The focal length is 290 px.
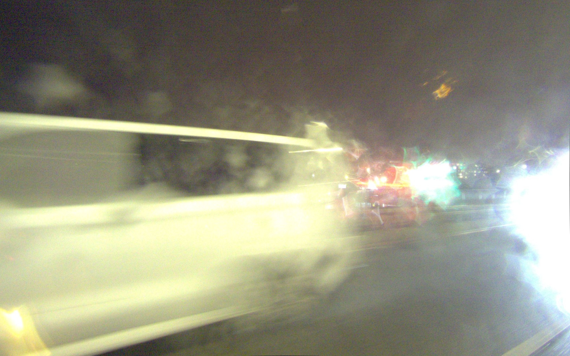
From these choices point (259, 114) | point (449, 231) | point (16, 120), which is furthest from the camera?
point (449, 231)

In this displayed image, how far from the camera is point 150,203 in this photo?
2.31 m

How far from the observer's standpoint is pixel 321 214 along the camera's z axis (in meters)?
3.11

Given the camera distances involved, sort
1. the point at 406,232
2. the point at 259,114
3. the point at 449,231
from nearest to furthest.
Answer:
the point at 259,114 < the point at 406,232 < the point at 449,231

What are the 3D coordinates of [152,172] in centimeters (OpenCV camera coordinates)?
(-117, -6, 253)

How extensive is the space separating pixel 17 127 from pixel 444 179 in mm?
32446

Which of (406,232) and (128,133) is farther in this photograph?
(406,232)

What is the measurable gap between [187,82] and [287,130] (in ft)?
3.51

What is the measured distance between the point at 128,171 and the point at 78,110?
58 cm

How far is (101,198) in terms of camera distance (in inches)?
88.0

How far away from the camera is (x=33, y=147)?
6.56ft

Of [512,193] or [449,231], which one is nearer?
[449,231]

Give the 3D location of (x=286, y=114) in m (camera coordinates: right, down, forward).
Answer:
(0.00, -0.63, 2.90)

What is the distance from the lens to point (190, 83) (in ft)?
7.97

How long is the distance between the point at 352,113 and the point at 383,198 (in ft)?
32.4

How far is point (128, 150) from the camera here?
8.67 feet

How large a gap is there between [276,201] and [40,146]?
1854mm

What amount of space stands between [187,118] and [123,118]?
0.48 m

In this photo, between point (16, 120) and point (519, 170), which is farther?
point (519, 170)

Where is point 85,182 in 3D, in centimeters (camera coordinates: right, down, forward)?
(-161, 2, 233)

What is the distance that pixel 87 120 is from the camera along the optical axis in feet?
7.30

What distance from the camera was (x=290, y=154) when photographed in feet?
9.73

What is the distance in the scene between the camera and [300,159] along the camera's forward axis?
9.98ft
